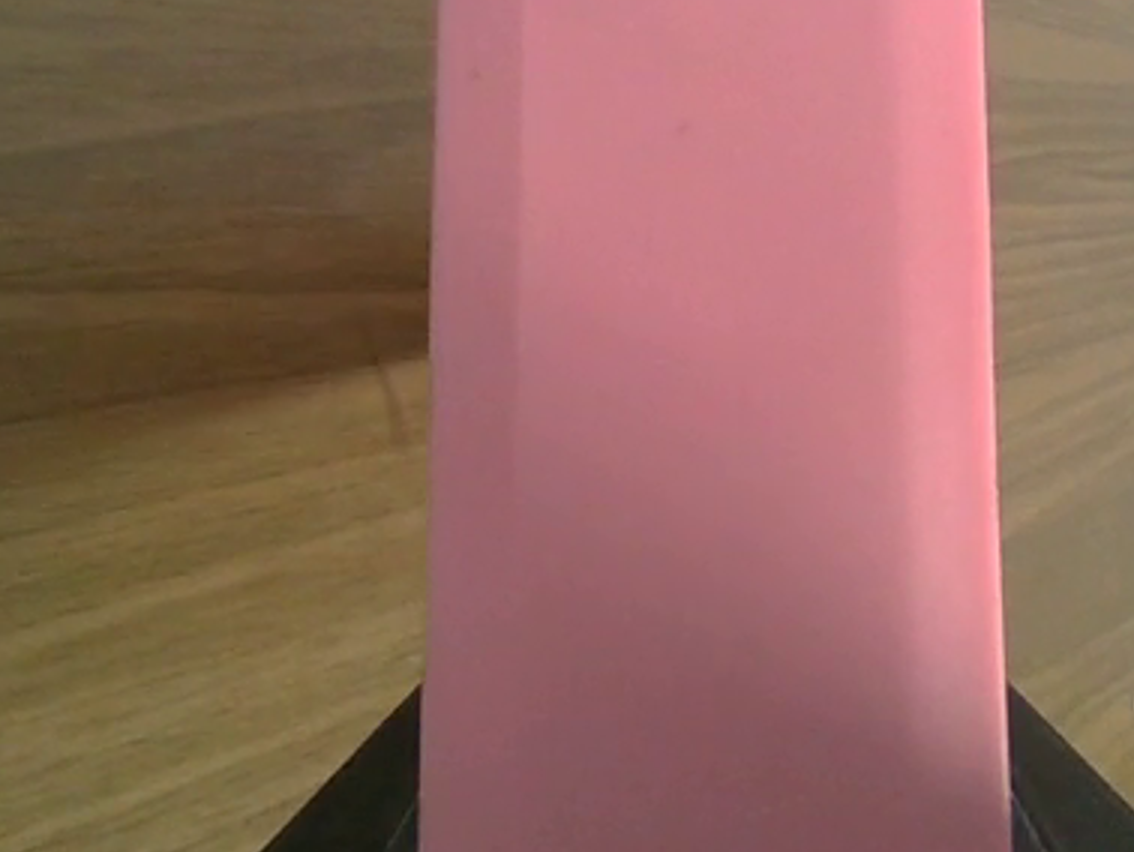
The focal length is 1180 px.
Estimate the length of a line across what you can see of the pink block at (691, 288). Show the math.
Real size ≈ 2.9 cm
Opposite edges: (436, 288), (988, 288)
Size in the image = 988 − 436 = 552 px
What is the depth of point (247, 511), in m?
0.141
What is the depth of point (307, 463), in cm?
14.8
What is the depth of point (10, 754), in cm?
11.7
